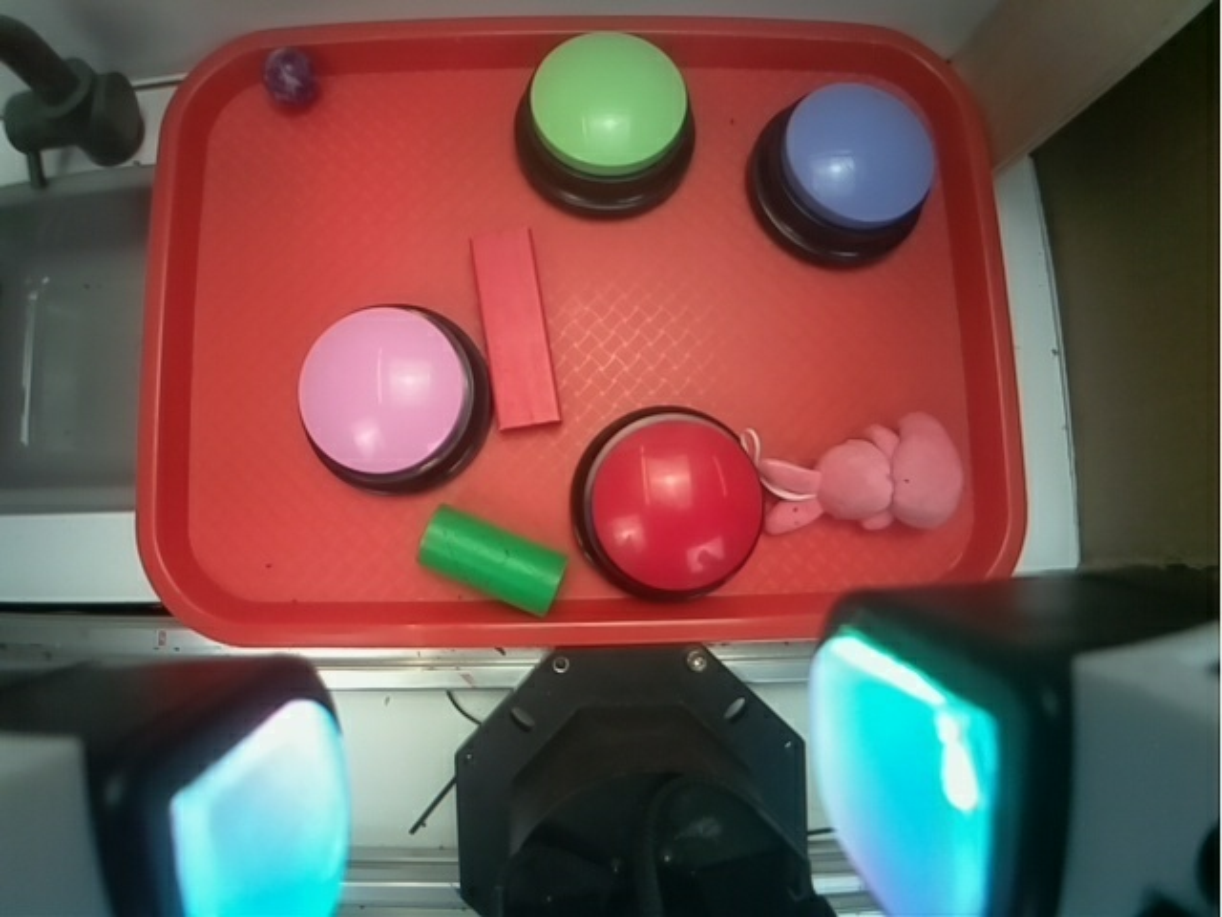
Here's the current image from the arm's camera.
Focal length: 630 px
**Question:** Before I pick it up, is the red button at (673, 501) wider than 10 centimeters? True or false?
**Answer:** false

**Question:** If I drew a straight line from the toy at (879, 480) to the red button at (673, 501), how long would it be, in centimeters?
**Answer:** 9.5 centimeters

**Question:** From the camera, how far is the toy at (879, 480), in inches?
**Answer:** 10.8 inches

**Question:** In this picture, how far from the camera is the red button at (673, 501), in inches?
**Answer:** 10.3 inches

